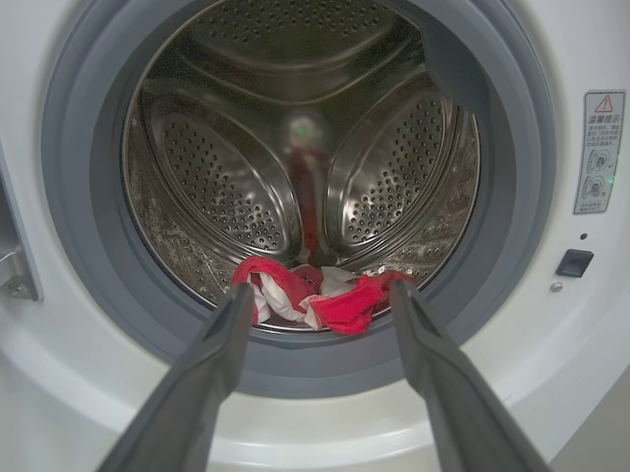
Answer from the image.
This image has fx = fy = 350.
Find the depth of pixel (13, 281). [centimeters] 24.1 cm
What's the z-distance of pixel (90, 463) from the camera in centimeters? 31.4 cm
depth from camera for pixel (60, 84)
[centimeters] 19.3 cm
